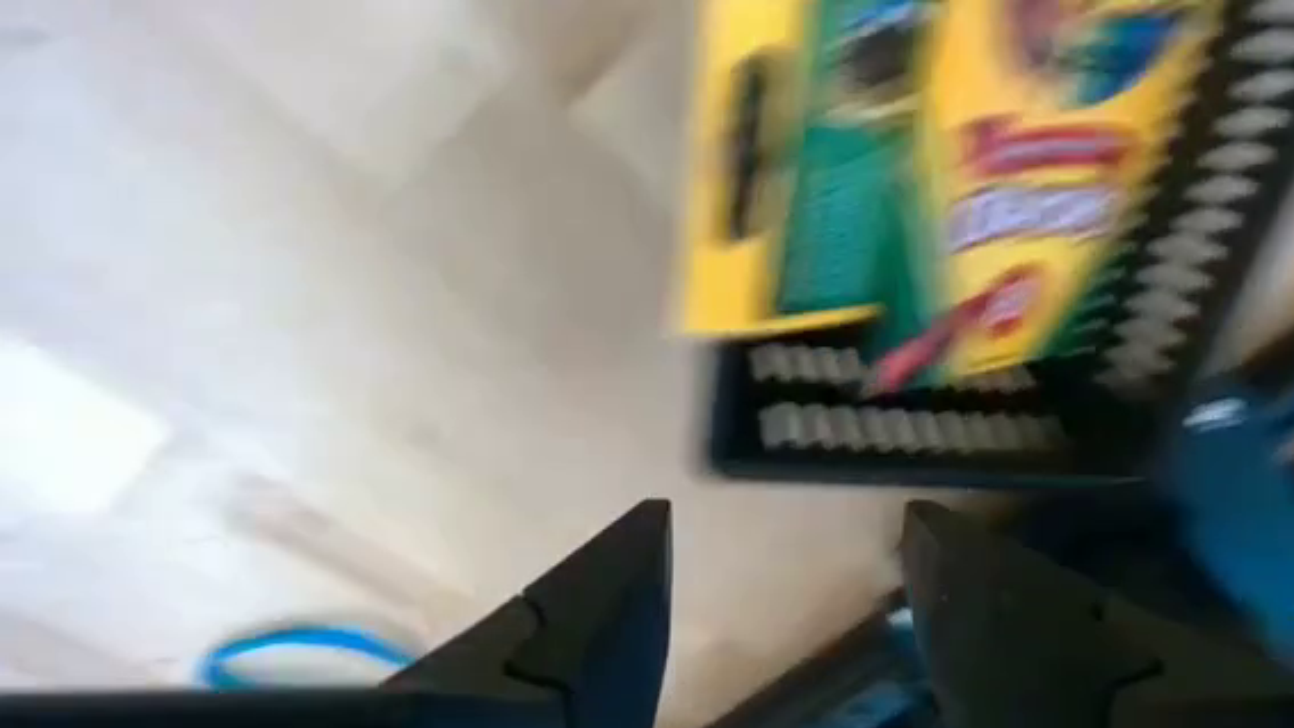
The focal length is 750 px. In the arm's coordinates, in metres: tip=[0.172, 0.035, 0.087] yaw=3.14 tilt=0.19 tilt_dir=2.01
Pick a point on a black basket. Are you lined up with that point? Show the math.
Black basket: at (1053, 423)
Spot straight below the gripper: (755, 357)
Offset right in the picture ≈ 0.081 m
Offset up in the picture ≈ -0.031 m
Picture right, in the arm's axes = (cos(yaw), sin(yaw)) = (cos(3.14), sin(3.14)) = (-1.000, 0.002)
Picture up, in the arm's axes = (-sin(yaw), cos(yaw)) = (-0.002, -1.000)
Move = offset right × picture right + offset up × picture up = 0.081 × (-1.000, 0.002) + (-0.031) × (-0.002, -1.000) = (-0.081, 0.031) m
New position = tip + move = (0.172, 0.035) + (-0.081, 0.031) = (0.091, 0.066) m
Length of the move = √((-0.081)² + 0.031²) = 0.087 m
Lined up (within 0.02 m)? 0.087 ≥ 0.02, so no
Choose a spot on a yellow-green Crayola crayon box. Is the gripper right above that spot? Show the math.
Yellow-green Crayola crayon box: at (929, 133)
Spot straight below the gripper: (755, 357)
Offset right in the picture ≈ 0.033 m
Offset up in the picture ≈ 0.045 m
Picture right, in the arm's axes = (cos(yaw), sin(yaw)) = (cos(3.14), sin(3.14)) = (-1.000, 0.002)
Picture up, in the arm's axes = (-sin(yaw), cos(yaw)) = (-0.002, -1.000)
Move = offset right × picture right + offset up × picture up = 0.033 × (-1.000, 0.002) + 0.045 × (-0.002, -1.000) = (-0.033, -0.045) m
New position = tip + move = (0.172, 0.035) + (-0.033, -0.045) = (0.139, -0.010) m
Length of the move = √((-0.033)² + (-0.045)²) = 0.056 m
Lined up (within 0.02 m)? 0.056 ≥ 0.02, so no
